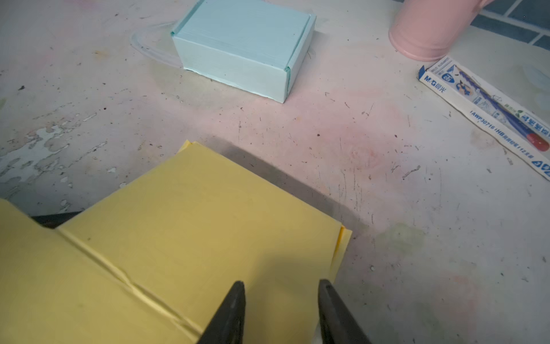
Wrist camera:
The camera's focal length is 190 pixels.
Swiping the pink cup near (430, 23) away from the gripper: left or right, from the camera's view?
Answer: right
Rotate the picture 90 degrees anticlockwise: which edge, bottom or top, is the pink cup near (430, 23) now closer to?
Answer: top
